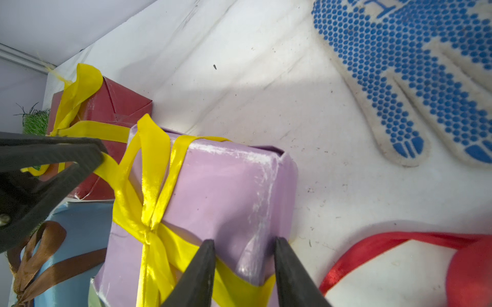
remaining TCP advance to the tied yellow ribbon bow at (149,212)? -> 0.021 metres
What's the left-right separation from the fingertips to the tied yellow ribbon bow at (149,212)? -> 0.062 metres to the left
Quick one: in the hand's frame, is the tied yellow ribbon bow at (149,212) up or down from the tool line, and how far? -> 0.003 metres up
